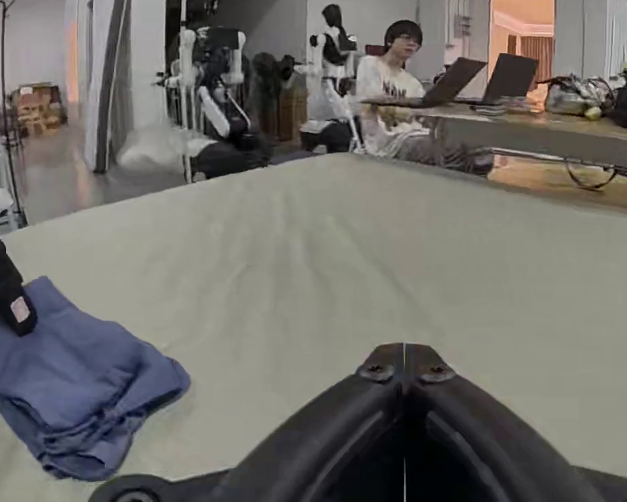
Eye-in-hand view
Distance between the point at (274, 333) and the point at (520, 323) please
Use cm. 27 centimeters.
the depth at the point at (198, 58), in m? 2.72 meters.
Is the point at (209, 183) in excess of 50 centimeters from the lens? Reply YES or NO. YES.
